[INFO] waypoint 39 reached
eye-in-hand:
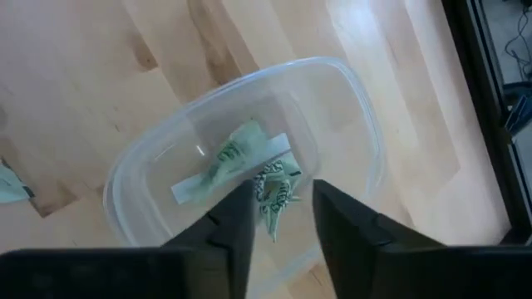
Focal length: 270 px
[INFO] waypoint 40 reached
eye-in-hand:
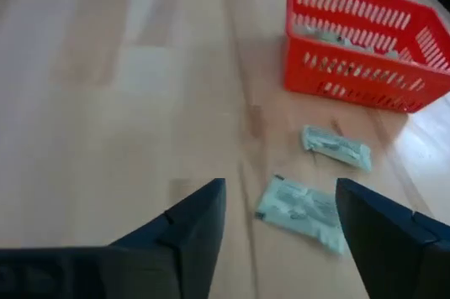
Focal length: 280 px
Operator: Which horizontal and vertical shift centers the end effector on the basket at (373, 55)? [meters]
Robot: right by 0.07; up by 0.05
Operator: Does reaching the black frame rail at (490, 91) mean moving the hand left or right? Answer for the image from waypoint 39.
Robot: right
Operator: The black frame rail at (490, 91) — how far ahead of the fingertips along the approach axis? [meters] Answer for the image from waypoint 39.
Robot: 0.18
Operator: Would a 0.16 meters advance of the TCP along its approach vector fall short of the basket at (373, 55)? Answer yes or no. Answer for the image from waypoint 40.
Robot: no
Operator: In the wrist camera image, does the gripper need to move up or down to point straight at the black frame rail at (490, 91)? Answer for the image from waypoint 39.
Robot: up
